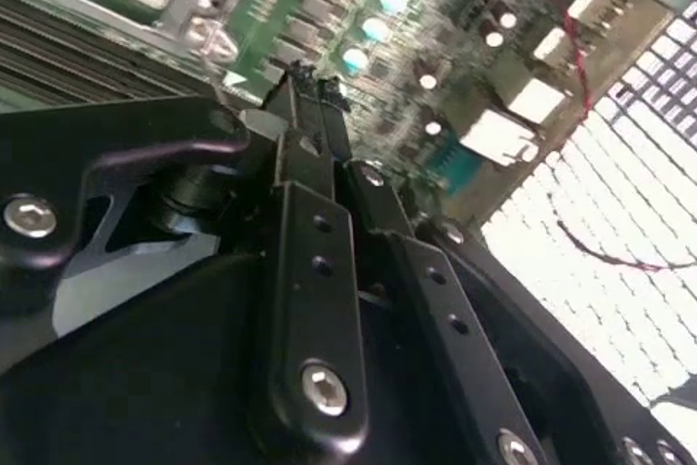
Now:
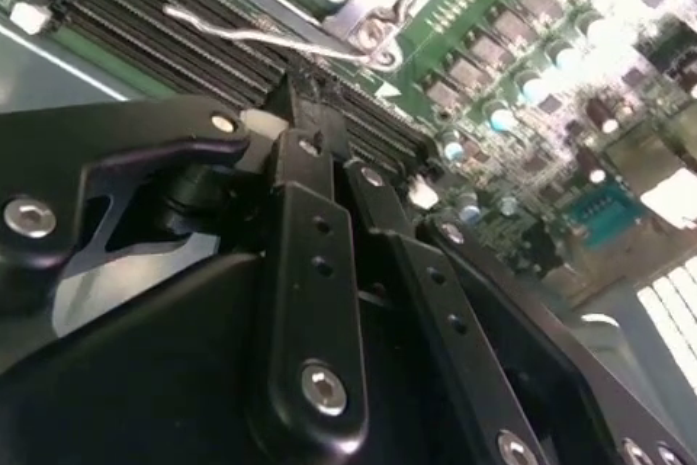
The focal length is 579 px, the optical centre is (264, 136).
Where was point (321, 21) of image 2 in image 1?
[152, 26]
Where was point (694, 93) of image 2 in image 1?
[490, 42]
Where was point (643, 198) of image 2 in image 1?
[464, 142]
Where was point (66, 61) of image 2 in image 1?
out of view
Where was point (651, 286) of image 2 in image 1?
[489, 221]
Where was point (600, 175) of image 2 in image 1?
[435, 127]
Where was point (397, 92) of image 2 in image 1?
[242, 78]
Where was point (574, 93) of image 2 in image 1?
[398, 58]
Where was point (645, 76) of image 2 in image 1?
[453, 33]
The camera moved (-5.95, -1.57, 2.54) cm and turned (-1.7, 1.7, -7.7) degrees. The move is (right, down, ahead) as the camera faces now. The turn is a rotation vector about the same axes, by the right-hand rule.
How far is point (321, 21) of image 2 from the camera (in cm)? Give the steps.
Same point in image 1: (152, 26)
Lens distortion: small
Without the rotation = (152, 26) rotated by (1.7, -1.7, 7.7) degrees = (150, -8)
Parallax in x = 150 - 321 = -171 px
Pixels from centre = 150 - 264 = -114 px
Depth = (focal length · move right - pixels from centre · move ahead) / parallax = (579 · (-5.95) - (-114) · 2.54) / (-171) = (-3445.05 - (-289.56)) / (-171) = -3155.49 / (-171) = 18.5 cm
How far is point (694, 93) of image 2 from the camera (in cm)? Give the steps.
Same point in image 1: (490, 42)
Lens distortion: too large to triangulate
Depth by eye ≈ 18.5 cm
